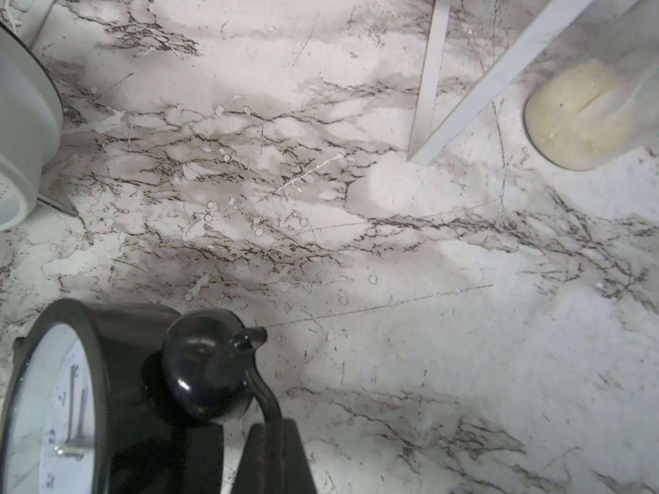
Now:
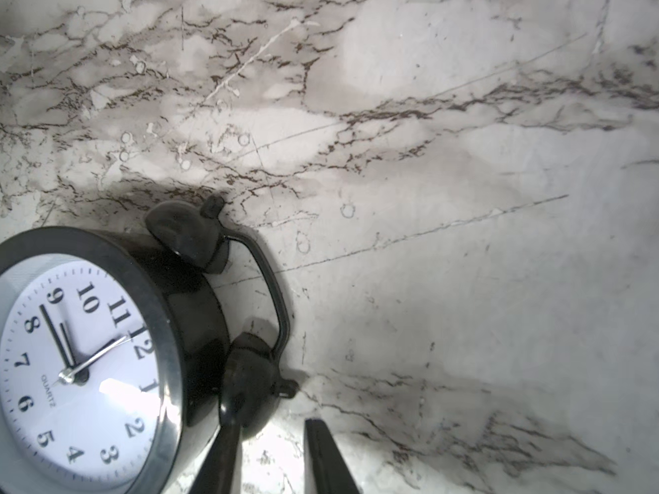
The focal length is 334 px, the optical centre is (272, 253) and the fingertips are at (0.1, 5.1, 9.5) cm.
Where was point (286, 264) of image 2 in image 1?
[331, 311]
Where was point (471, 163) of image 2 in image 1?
[443, 260]
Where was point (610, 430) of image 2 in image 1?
[521, 425]
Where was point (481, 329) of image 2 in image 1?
[452, 362]
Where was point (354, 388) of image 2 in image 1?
[377, 402]
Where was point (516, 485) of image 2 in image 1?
[476, 465]
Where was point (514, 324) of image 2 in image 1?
[469, 359]
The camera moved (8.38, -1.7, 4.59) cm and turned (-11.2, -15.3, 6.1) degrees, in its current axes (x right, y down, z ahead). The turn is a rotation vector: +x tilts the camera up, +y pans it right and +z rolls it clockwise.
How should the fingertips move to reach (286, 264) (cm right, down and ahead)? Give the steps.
Same point in image 1: (331, 311)
Lens distortion: small
With the camera's turn undone = (331, 311) rotated by (11.2, 15.3, -6.1) degrees = (431, 235)
Shift in x = 431 - 286 = 145 px
Pixels from centre = 431 - 272 = 159 px
Depth = (focal length × move right - pixels from centre × move ahead) / shift = (334 × 8.38 - 159 × 4.59) / 145 = (2798.92 - 729.81) / 145 = 2069.11 / 145 = 14.3 cm
Right of the camera = (x - centre x) × depth / focal length = (286 - 272) × 14.3 / 334 = 0.6 cm
Down from the camera = (y - centre y) × depth / focal length = (264 - 253) × 14.3 / 334 = 0.5 cm
From the fingertips = (right, down, depth) - fingertips = (0.6, 0.5, 14.3) - (0.1, 5.1, 9.5) = (0.5, -4.6, 4.8) cm
Between the fingers? no
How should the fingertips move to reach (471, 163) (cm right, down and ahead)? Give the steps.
Same point in image 1: (443, 260)
Lens distortion: small
With the camera's turn undone = (443, 260) rotated by (11.2, 15.3, -6.1) degrees = (579, 160)
Shift in x = 579 - 471 = 108 px
Pixels from centre = 579 - 272 = 307 px
Depth = (focal length × move right - pixels from centre × move ahead) / shift = (334 × 8.38 - 307 × 4.59) / 108 = (2798.92 - 1409.13) / 108 = 1389.79 / 108 = 12.9 cm
Right of the camera ≈ 7.7 cm
Down from the camera ≈ -3.2 cm
From the fingertips = (right, down, depth) - fingertips = (7.7, -3.2, 12.9) - (0.1, 5.1, 9.5) = (7.6, -8.3, 3.4) cm
Between the fingers? no
